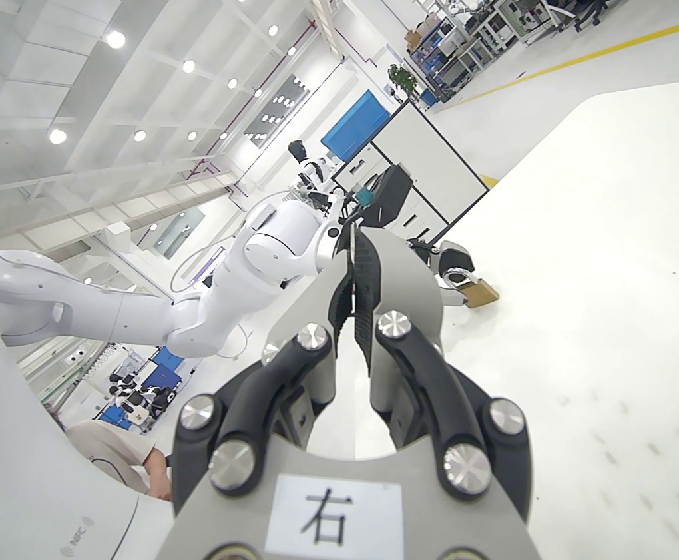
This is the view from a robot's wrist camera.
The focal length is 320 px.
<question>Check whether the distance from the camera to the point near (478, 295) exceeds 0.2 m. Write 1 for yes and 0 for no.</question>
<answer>1</answer>
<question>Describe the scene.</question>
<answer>A gripper with black linkages and grey fingers points out over a white table in a bright, tilted view of a workshop or lab. A white robot arm is on the left, and another gripper near the middle is by a small tan block on the table. Behind are a white cabinet with dark edges, a blue panel, shelving, a plant and rows of round ceiling lights.</answer>
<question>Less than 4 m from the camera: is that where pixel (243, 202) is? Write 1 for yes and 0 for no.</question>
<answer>0</answer>
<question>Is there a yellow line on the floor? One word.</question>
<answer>Yes</answer>
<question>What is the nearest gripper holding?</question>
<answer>It isn't holding anything; its fingers are closed or nearly closed on nothing.</answer>
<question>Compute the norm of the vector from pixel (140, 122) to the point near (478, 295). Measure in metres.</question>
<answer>~5.57 m</answer>
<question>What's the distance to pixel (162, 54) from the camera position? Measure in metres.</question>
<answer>~3.76 m</answer>
